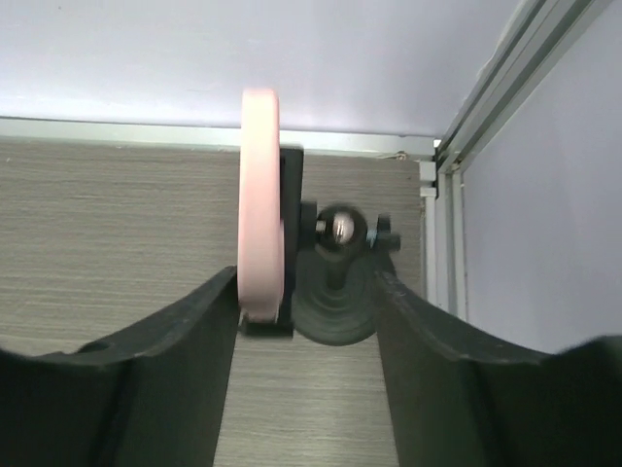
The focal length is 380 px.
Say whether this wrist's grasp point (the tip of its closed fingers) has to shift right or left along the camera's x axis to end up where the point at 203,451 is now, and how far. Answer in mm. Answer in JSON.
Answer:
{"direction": "left", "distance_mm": 26}

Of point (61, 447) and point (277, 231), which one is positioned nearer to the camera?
point (61, 447)

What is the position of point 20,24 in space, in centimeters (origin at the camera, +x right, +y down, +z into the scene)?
(-23.5, -16.7, 30.4)

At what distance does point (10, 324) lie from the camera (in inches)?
14.02

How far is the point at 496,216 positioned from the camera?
0.332 m

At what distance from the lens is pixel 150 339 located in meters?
0.079

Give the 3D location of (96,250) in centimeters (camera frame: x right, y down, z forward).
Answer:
(-21.3, 1.7, 37.2)

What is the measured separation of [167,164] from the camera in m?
0.394

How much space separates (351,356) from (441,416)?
28.3 cm

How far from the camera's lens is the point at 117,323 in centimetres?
35.3

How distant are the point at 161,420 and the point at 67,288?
0.357m

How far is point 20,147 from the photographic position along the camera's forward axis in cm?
40.3

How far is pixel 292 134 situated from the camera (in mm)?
410

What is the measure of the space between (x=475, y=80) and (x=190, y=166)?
281 millimetres

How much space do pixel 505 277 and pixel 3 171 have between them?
1.646 feet

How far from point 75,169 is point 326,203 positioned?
26.5 centimetres

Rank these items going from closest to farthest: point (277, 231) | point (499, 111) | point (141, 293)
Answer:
point (277, 231) < point (499, 111) < point (141, 293)

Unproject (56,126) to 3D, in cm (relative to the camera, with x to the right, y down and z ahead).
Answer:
(-28.6, -11.8, 42.1)

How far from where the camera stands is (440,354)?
69mm

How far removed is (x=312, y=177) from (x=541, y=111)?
8.05 inches

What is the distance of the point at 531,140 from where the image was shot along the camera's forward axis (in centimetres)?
27.4

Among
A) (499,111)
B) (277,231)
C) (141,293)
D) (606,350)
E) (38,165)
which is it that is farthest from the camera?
(38,165)

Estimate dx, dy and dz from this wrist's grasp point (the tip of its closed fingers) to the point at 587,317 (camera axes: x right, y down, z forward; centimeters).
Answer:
(15.4, 2.9, 5.8)

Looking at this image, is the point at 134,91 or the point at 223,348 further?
the point at 134,91

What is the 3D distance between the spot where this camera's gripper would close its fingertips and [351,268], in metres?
0.196

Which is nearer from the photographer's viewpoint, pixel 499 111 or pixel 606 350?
pixel 606 350

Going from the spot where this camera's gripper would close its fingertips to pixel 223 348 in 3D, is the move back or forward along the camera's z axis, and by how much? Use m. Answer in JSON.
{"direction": "back", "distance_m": 0.029}
